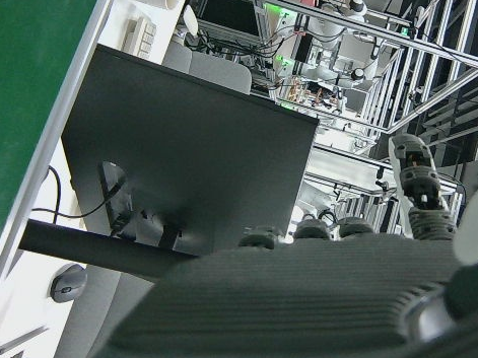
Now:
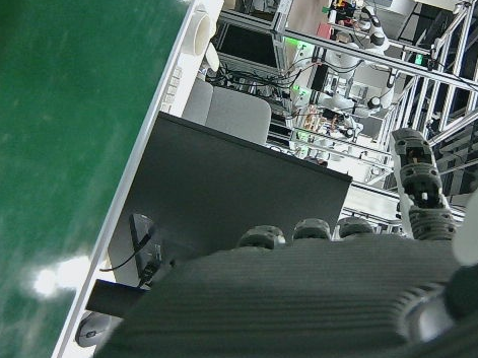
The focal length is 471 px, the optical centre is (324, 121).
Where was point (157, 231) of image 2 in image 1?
[128, 181]
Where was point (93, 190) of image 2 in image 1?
[31, 86]
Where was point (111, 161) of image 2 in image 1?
[51, 60]
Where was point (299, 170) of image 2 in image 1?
[269, 114]
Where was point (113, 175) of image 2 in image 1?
[54, 77]
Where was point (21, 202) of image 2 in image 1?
out of view
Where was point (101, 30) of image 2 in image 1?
out of view
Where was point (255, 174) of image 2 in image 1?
[223, 118]
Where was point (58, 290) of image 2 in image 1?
out of view
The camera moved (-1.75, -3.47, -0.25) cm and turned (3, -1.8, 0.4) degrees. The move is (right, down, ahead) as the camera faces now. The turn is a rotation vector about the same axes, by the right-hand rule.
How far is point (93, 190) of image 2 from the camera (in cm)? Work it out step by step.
Same point in image 1: (31, 86)
Lens distortion: small
Without the rotation = (31, 86) rotated by (-3, 1.8, -0.4) degrees = (52, 113)
Shift in y = 113 - 190 = -77 px
Pixels from centre = 113 - 121 = -8 px
Depth = (focal length * move down - pixels from centre * move ahead) / shift = (471 * (-3.47) - (-8) * (-0.25)) / (-77) = (-1634.37 - 2) / (-77) = -1636.37 / (-77) = 21.3 cm
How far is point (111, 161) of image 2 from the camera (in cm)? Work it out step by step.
Same point in image 1: (51, 60)
Lens distortion: small
Without the rotation = (51, 60) rotated by (-3, 1.8, -0.4) degrees = (71, 88)
Shift in y = 88 - 161 = -73 px
Pixels from centre = 88 - 121 = -33 px
Depth = (focal length * move down - pixels from centre * move ahead) / shift = (471 * (-3.47) - (-33) * (-0.25)) / (-73) = (-1634.37 - 8.25) / (-73) = -1642.62 / (-73) = 22.5 cm
